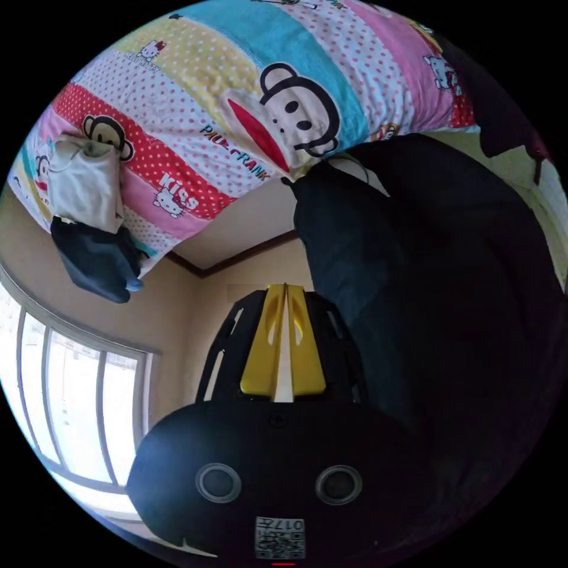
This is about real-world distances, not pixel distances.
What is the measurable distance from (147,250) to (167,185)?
29.5 cm

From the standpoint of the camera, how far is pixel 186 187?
0.908ft

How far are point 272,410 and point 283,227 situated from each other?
1.294 meters

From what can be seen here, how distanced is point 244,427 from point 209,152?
0.363 m

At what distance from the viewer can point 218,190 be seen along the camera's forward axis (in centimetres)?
30.0

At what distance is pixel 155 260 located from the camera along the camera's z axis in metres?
0.487

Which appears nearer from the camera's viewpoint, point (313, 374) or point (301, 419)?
point (301, 419)

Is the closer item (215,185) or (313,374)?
(313,374)

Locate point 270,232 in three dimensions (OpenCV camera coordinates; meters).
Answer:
(-0.129, -0.458, 1.276)

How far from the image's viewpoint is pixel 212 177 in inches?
10.55

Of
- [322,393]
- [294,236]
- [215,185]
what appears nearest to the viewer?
[322,393]

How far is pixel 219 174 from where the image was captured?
0.868 ft

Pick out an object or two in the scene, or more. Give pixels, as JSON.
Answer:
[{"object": "large dark cloth mass", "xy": [426, 284]}]

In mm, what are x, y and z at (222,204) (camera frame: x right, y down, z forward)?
(-153, -205, 350)

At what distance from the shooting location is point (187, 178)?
0.851ft

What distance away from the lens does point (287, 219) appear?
1.163 m

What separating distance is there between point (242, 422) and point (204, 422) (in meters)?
0.014

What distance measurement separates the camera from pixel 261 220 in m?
1.161
